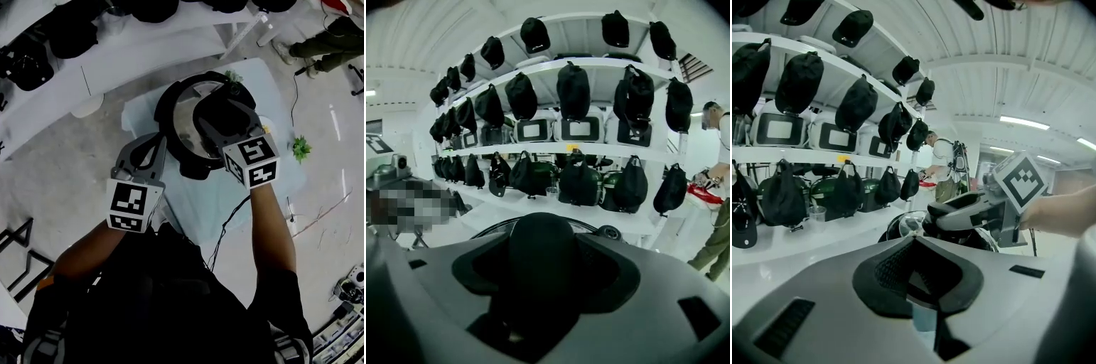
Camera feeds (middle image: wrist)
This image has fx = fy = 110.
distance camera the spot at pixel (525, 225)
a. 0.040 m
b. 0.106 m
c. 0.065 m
b
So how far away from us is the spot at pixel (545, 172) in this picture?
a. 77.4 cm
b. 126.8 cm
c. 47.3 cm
a
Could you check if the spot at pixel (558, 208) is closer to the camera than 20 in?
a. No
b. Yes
a
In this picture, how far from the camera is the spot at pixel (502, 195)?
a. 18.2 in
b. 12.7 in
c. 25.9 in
c
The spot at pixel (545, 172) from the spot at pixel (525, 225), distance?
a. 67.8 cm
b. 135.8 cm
a
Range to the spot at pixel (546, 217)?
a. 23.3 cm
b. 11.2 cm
b
